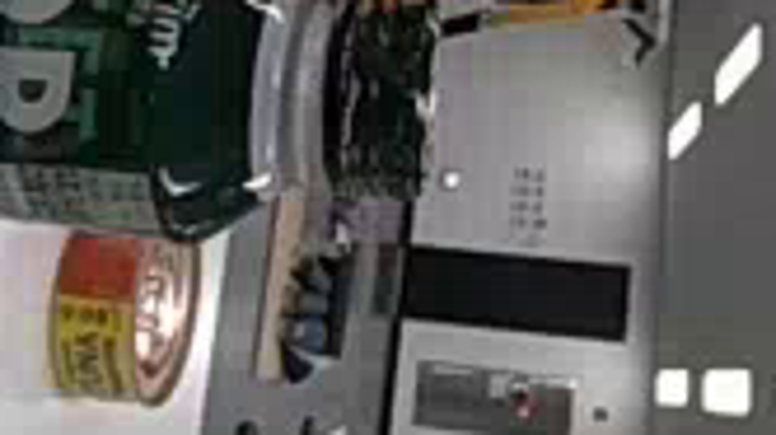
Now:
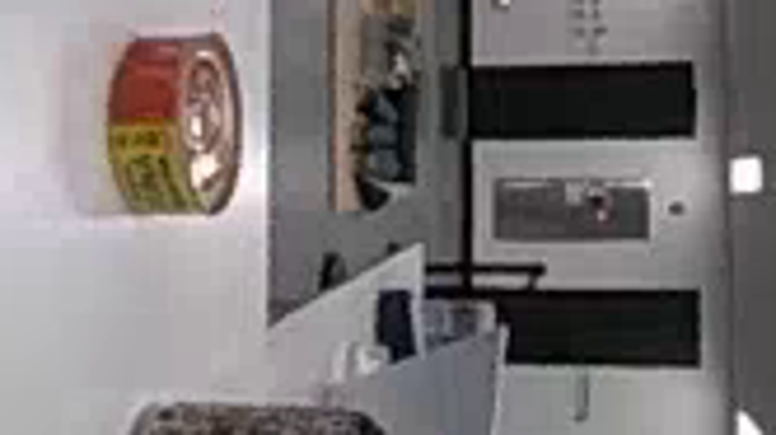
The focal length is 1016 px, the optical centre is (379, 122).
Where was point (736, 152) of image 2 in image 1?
[664, 362]
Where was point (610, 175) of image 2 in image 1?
[535, 371]
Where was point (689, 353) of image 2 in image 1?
out of view
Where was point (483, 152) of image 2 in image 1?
[412, 332]
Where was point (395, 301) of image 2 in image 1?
out of view
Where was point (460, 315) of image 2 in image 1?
out of view
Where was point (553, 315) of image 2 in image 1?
out of view
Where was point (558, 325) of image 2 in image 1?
out of view
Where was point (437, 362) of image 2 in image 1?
out of view
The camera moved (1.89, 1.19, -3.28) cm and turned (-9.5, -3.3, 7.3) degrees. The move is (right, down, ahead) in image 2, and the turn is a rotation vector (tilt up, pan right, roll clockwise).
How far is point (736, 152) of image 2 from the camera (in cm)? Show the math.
In image 1: (664, 362)
Lens distortion: small
With the camera's turn undone = (664, 362) rotated by (9.5, 3.3, -7.3) degrees = (739, 151)
Shift in x = 739 - 736 = 3 px, too small to triangulate
Estimated depth ≈ 1035.2 cm
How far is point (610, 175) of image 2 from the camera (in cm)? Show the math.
In image 1: (535, 371)
Lens distortion: small
With the camera's turn undone = (535, 371) rotated by (9.5, 3.3, -7.3) degrees = (610, 175)
Shift in x = 610 - 610 = 0 px, too small to triangulate
Estimated depth ≈ 1064.5 cm
